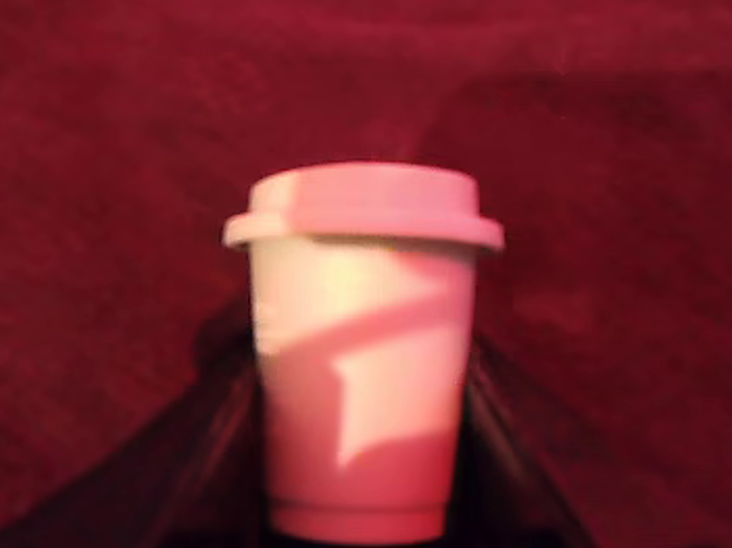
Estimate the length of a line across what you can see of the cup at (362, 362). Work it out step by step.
Real size ~ 4.2 cm
Edge pixels: (362, 163), (362, 544)
Apparent size = 544 - 163 = 381 px
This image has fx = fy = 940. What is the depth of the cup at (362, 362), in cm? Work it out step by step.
Depth = focal length * real size / apparent size = 940 * 4.2 / 381 = 10.4 cm
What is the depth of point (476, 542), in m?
0.12
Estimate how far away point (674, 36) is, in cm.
17.6
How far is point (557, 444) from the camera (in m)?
0.09
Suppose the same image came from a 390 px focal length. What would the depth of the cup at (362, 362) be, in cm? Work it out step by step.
Depth = focal length * real size / apparent size = 390 * 4.2 / 381 = 4.3 cm
